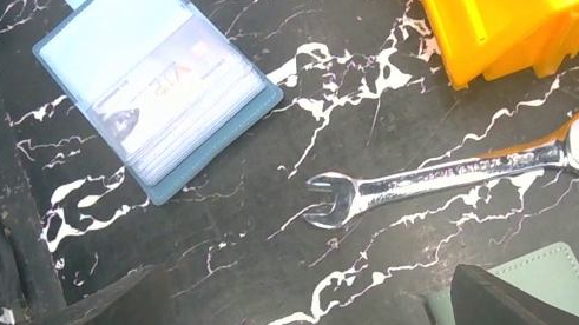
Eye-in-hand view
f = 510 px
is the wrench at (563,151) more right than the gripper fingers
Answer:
yes
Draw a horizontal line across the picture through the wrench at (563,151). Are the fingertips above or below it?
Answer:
below
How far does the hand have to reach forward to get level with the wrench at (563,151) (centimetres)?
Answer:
about 12.2 cm
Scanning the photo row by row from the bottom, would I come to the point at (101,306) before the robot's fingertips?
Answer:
yes
